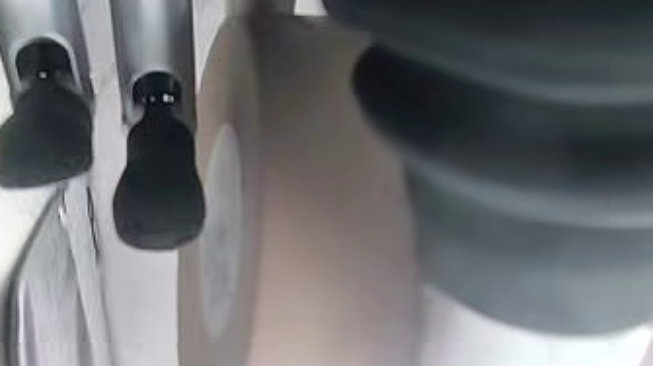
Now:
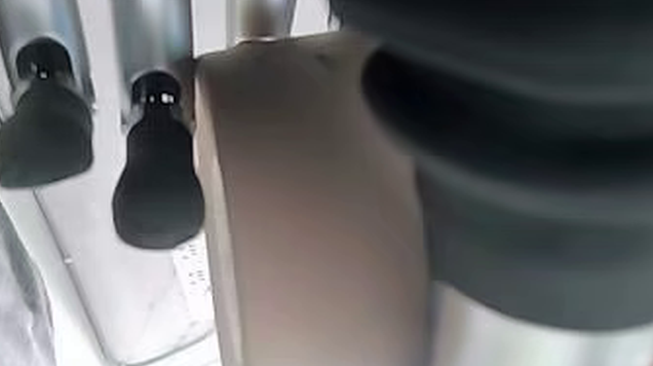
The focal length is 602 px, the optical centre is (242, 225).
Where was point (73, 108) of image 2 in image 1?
on the gripper
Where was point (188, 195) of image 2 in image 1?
on the gripper
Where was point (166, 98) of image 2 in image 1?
on the gripper
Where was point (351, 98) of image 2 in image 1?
on the gripper
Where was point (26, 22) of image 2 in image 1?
on the gripper
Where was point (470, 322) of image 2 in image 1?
on the gripper
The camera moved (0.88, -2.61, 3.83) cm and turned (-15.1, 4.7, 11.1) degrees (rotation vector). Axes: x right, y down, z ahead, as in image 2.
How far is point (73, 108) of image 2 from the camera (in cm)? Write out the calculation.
Same point in image 1: it moves with the camera, so can't triangulate
Depth by eye ≈ 12.2 cm
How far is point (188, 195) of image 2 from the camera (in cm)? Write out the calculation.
Same point in image 1: it moves with the camera, so can't triangulate
Depth by eye ≈ 11.9 cm
